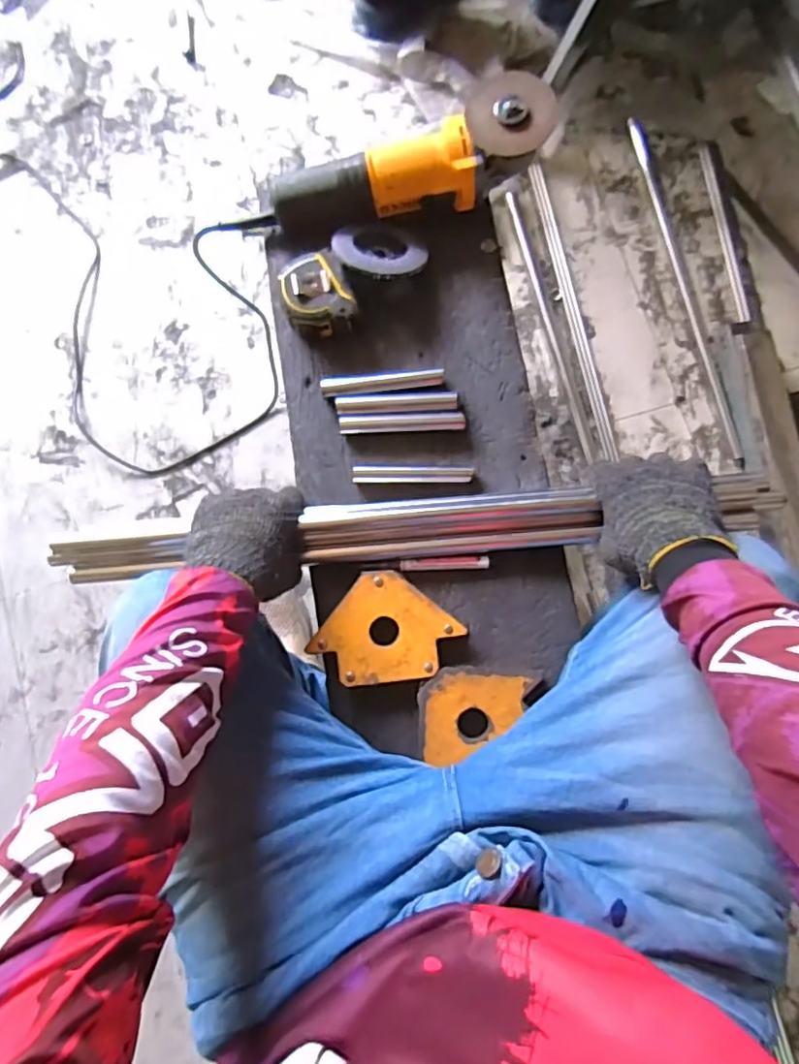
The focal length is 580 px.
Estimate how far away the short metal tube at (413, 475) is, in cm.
57.5
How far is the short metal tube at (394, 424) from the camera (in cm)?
58.7
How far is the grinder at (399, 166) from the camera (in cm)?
58.4
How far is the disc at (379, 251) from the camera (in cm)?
58.7
